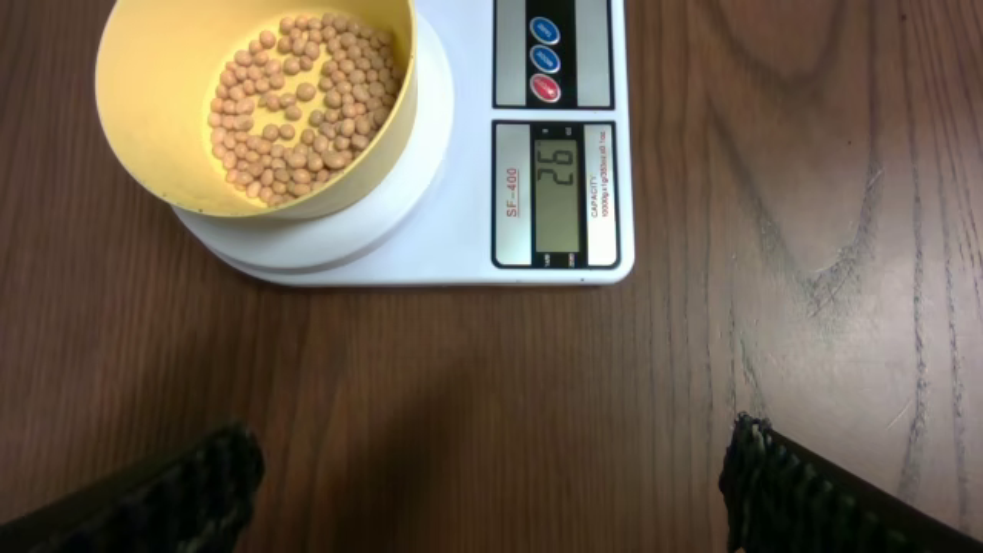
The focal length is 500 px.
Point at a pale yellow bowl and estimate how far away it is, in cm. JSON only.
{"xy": [172, 39], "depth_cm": 19.9}
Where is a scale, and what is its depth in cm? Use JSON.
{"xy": [496, 208], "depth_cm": 21.9}
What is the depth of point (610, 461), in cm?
21.3
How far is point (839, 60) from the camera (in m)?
0.23
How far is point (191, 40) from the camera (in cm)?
20.6
